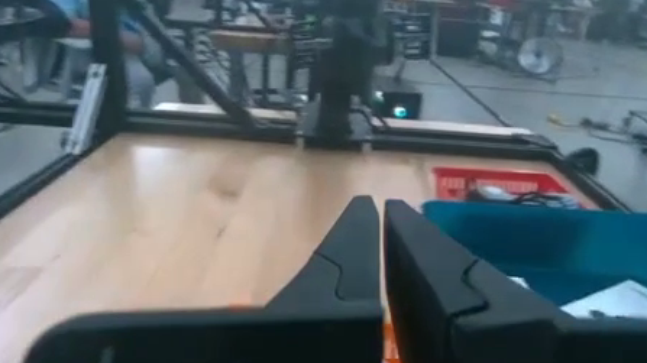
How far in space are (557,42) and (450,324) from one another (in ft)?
16.743

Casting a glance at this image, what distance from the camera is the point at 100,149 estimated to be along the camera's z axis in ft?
2.291

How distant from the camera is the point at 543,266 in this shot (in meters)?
0.473

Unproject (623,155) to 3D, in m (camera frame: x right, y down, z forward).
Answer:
(2.372, -0.205, 3.582)

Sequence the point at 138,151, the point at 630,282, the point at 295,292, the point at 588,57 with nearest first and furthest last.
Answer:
the point at 295,292
the point at 630,282
the point at 138,151
the point at 588,57

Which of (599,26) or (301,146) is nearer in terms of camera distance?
(301,146)

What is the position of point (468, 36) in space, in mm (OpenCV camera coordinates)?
(1420, -1418, 4457)

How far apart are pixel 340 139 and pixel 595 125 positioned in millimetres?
3972

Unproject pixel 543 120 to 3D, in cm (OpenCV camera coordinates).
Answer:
(184.2, -50.9, 381.3)

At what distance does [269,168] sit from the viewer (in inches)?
26.51

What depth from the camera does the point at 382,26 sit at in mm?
561

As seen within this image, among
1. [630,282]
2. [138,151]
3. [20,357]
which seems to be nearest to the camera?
[20,357]

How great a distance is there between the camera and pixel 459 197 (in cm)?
54.9

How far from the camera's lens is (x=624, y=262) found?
0.465m

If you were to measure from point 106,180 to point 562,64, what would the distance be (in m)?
4.814

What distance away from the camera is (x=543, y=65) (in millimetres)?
4493

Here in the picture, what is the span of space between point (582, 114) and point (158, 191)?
4.300 m

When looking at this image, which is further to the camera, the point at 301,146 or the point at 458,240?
the point at 301,146

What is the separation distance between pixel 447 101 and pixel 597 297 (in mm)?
3533

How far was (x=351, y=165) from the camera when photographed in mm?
704

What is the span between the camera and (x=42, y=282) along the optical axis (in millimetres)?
413

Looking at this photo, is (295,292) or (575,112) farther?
(575,112)

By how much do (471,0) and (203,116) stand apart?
4.202 m
